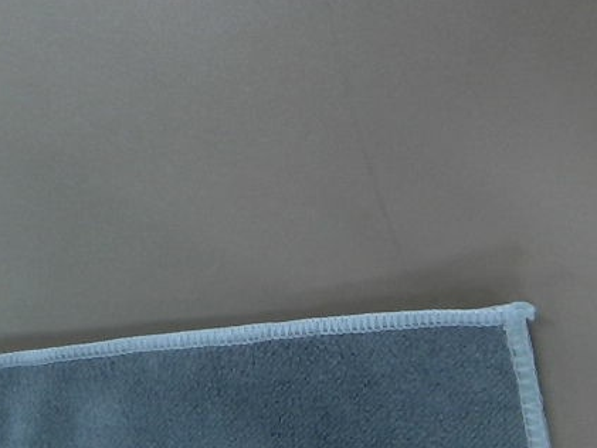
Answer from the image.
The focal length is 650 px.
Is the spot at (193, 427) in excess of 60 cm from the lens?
No

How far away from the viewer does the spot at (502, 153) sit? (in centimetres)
21.5 cm

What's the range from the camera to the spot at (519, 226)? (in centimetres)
21.9 cm

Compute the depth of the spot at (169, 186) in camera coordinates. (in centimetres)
23.8 cm

